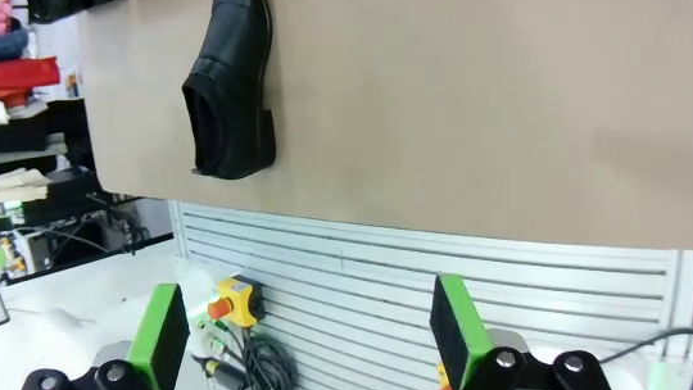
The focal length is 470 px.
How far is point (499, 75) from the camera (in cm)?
36.4
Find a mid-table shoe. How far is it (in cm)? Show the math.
Pixel: (231, 71)
Endpoints: (191, 67), (266, 65)
Span in the image = √((266 - 191)² + (67 - 65)²) = 75 px
Actual span ≈ 8.8 cm
Distance = focal length · actual span / span in the image = 470 · 8.8 / 75 = 55.1 cm
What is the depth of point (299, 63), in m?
0.519
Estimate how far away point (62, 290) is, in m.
1.066
